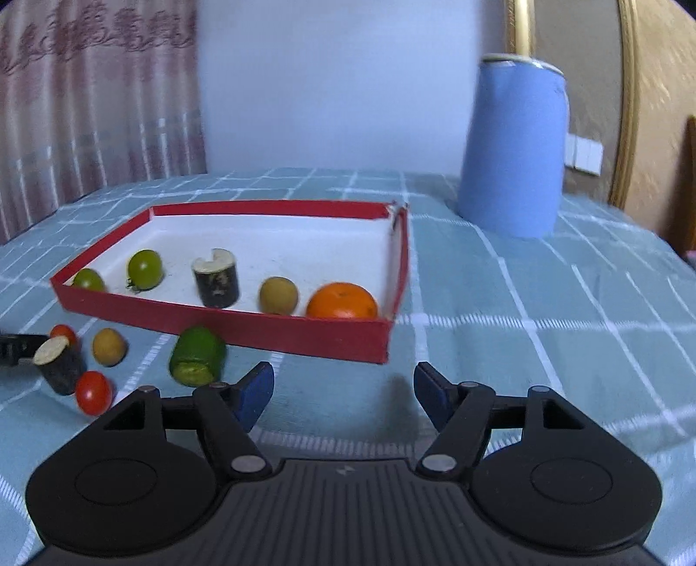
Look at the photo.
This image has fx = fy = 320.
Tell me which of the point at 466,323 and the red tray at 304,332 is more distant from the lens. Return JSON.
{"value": "point at 466,323"}

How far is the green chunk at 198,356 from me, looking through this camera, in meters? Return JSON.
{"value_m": 0.164}

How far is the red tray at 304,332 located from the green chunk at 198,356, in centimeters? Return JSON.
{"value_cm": 6.3}

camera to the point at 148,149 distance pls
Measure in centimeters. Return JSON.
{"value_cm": 108.5}

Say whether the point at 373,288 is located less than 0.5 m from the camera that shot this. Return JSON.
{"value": true}

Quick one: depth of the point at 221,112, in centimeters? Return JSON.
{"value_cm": 116.2}

